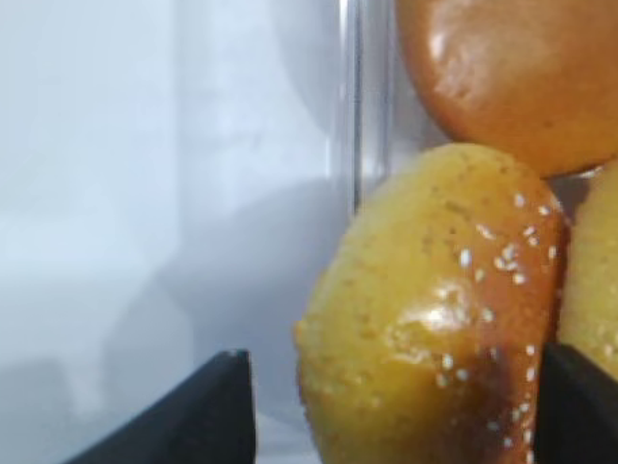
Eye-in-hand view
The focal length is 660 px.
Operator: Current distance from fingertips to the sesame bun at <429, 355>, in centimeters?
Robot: 1.4cm.
